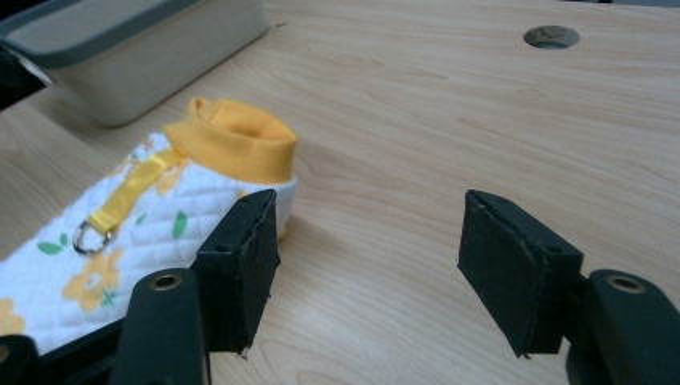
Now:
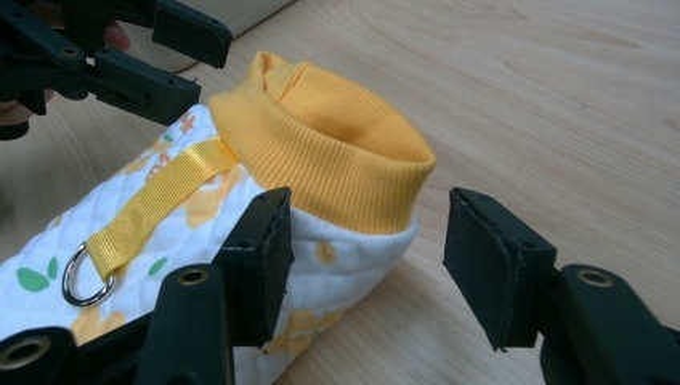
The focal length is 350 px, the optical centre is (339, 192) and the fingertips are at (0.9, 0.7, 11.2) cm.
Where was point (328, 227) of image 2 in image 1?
[243, 184]
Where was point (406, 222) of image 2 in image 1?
[289, 176]
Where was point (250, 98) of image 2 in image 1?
[191, 123]
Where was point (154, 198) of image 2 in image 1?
[132, 185]
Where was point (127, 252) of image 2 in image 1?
[118, 217]
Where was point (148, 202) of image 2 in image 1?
[128, 189]
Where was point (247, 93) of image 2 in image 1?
[188, 120]
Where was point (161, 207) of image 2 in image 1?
[137, 189]
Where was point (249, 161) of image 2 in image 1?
[193, 155]
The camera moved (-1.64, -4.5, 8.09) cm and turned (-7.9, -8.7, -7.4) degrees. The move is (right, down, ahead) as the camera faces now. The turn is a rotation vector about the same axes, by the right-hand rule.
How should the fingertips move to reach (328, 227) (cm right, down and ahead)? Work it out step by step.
Same point in image 1: (243, 184)
Lens distortion: small
With the camera's turn undone = (243, 184) rotated by (7.9, 8.7, 7.4) degrees = (302, 127)
Disparity in y = 127 - 227 = -100 px
Pixels from centre = 127 - 192 = -65 px
Depth = (focal length * move down - pixels from centre * move ahead) / disparity = (350 * (-4.5) - (-65) * 8.09) / (-100) = (-1575 - (-525.85)) / (-100) = -1049.15 / (-100) = 10.5 cm
Right of the camera = (x - centre x) * depth / focal length = (328 - 339) * 10.5 / 350 = -0.3 cm
Down from the camera = (y - centre y) * depth / focal length = (227 - 192) * 10.5 / 350 = 1.1 cm
From the fingertips = (right, down, depth) - fingertips = (-0.3, 1.1, 10.5) - (0.9, 0.7, 11.2) = (-1.2, 0.4, -0.7) cm
Would the fingertips close on that exact spot? yes
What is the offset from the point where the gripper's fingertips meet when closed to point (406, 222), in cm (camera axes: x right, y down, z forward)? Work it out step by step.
Same point in image 1: (289, 176)
Lens distortion: small
With the camera's turn undone = (289, 176) rotated by (7.9, 8.7, 7.4) degrees = (348, 124)
Disparity in y = 124 - 222 = -98 px
Pixels from centre = 124 - 192 = -68 px
Depth = (focal length * move down - pixels from centre * move ahead) / disparity = (350 * (-4.5) - (-68) * 8.09) / (-98) = (-1575 - (-550.12)) / (-98) = -1024.88 / (-98) = 10.5 cm
Right of the camera = (x - centre x) * depth / focal length = (406 - 339) * 10.5 / 350 = 2.0 cm
Down from the camera = (y - centre y) * depth / focal length = (222 - 192) * 10.5 / 350 = 0.9 cm
From the fingertips = (right, down, depth) - fingertips = (2.0, 0.9, 10.5) - (0.9, 0.7, 11.2) = (1.1, 0.2, -0.7) cm
Would the fingertips close on that exact spot? yes
